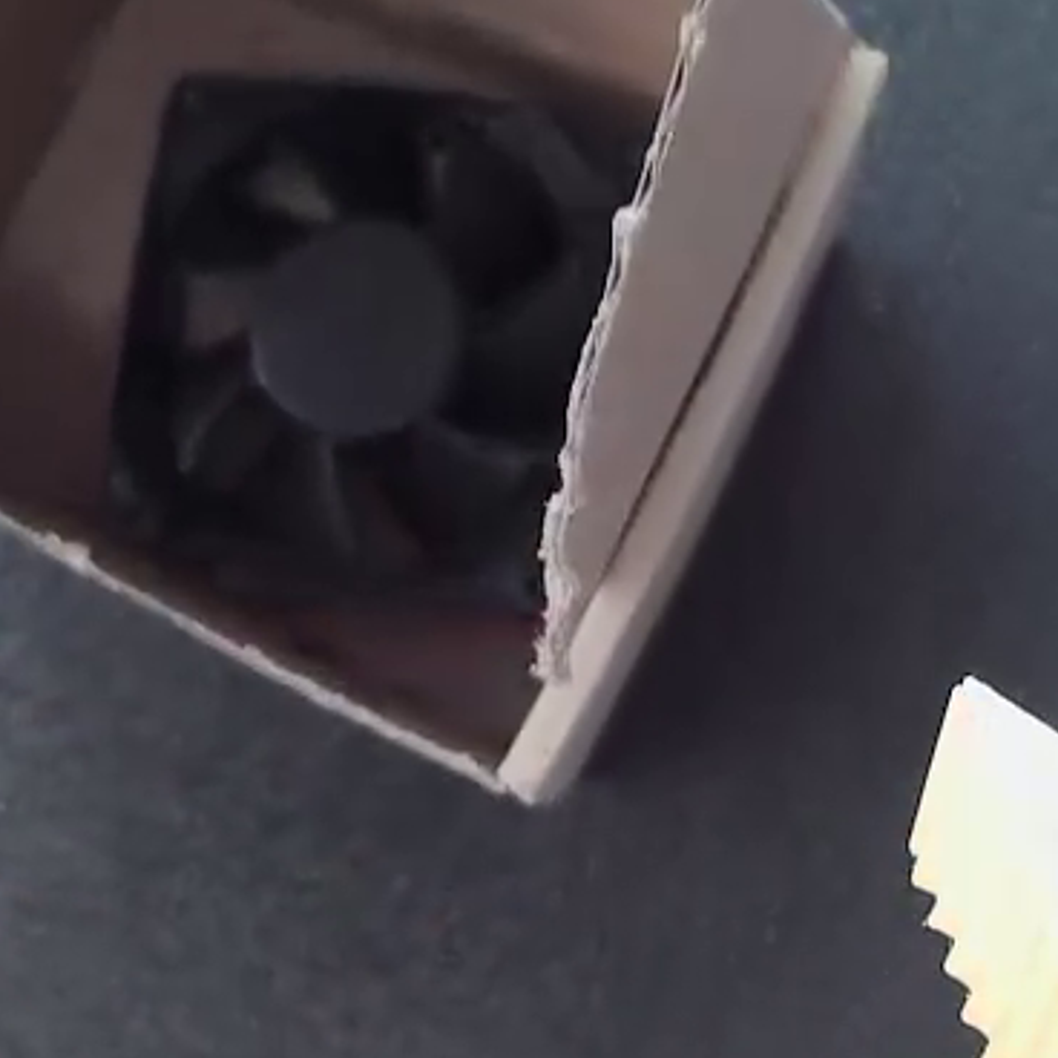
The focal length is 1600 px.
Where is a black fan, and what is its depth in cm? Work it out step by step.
Location: (372, 283)
Endpoints: (308, 594), (409, 89)
Apparent size = √((409 − 308)² + (594 − 89)²) = 515 px
True size ≈ 9.6 cm
Distance from the camera = focal length × true size / apparent size = 1600 × 9.6 / 515 = 29.8 cm
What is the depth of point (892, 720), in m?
0.296
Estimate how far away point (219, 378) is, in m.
0.299
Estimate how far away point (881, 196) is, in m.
0.311
